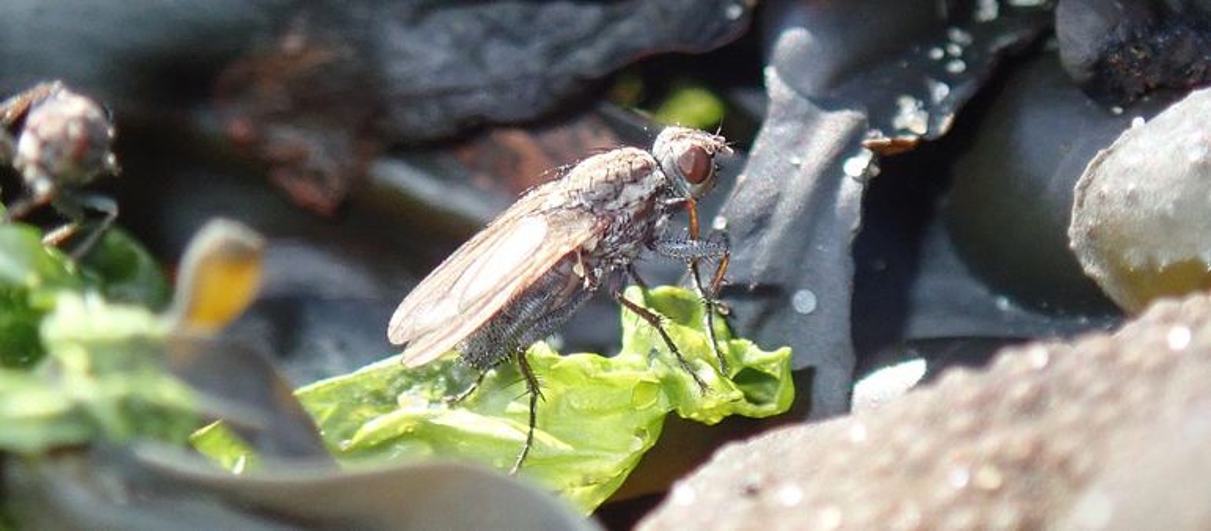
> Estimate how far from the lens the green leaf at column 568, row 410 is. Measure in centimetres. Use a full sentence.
From where the picture was taken, the green leaf at column 568, row 410 is about 4.1 cm away.
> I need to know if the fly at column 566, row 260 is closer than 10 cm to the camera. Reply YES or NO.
YES
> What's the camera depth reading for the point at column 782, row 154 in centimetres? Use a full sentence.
The z-distance from the camera to the point at column 782, row 154 is 4.4 cm.
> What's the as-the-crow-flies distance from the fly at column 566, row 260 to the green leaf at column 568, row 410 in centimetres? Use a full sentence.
Going straight from the fly at column 566, row 260 to the green leaf at column 568, row 410 covers 0.5 cm.
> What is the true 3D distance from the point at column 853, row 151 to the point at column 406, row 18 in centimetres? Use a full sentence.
The point at column 853, row 151 and the point at column 406, row 18 are 1.1 cm apart.
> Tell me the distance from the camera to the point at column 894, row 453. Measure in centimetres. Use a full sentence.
The point at column 894, row 453 lies at roughly 3.1 cm from the camera.
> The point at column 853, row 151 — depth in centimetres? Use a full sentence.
The picture puts the point at column 853, row 151 at a depth of 4.4 cm.
